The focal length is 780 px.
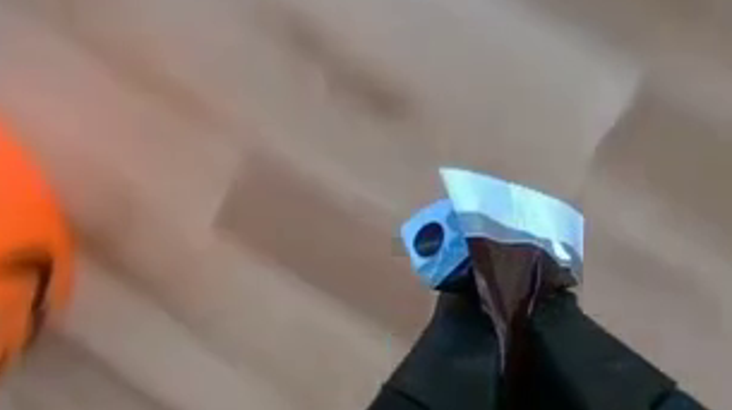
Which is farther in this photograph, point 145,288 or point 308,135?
point 145,288

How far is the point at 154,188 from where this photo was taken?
0.30 metres

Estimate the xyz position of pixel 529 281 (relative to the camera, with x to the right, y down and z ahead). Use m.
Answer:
(0.021, 0.010, 0.098)

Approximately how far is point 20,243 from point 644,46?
9.02 inches

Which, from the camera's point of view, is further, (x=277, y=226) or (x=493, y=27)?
(x=277, y=226)

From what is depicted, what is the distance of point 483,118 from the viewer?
0.825 feet

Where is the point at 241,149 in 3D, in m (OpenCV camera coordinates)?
(-0.044, -0.020, 0.285)

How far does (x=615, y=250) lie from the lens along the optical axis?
0.831ft

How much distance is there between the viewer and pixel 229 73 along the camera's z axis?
0.903 ft

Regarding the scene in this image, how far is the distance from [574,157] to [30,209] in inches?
7.98

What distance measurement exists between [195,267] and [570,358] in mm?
247

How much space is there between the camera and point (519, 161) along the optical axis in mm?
253

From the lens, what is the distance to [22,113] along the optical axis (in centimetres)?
31.1

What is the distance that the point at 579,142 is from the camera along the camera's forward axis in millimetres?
244

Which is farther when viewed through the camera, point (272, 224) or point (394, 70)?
point (272, 224)

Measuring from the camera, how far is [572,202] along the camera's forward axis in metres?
0.25

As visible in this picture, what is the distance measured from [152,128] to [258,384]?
11.2cm

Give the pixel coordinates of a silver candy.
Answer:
[502,221]
